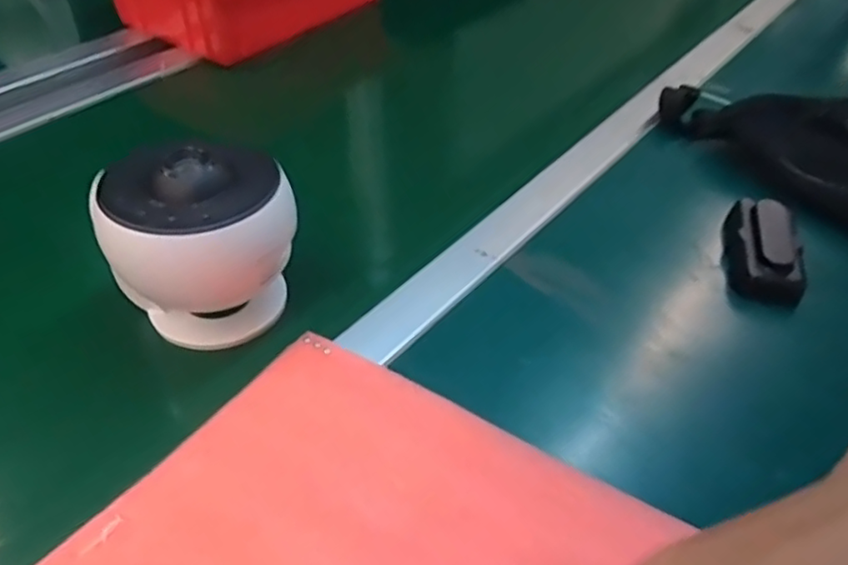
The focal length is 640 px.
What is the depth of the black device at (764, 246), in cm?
50.8
